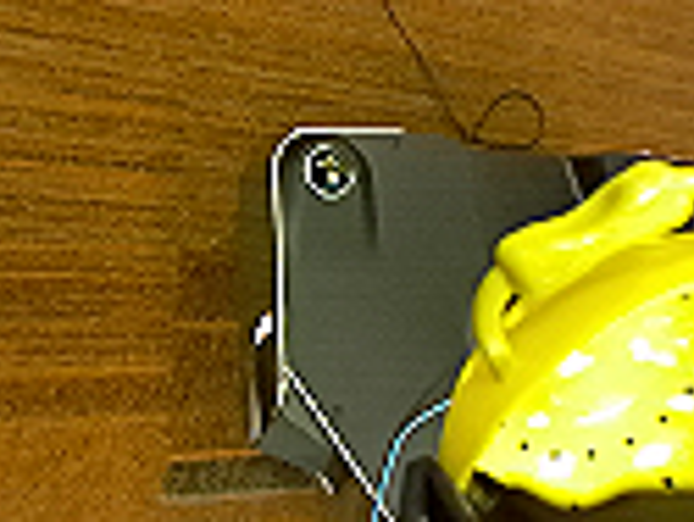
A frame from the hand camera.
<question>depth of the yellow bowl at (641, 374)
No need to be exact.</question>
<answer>Roughly 161mm.</answer>
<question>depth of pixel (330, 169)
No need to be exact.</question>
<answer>Roughly 520mm.</answer>
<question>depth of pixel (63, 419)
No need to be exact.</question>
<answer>Roughly 679mm.</answer>
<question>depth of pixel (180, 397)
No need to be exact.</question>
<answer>Roughly 722mm.</answer>
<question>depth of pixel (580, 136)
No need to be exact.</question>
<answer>Roughly 1024mm.</answer>
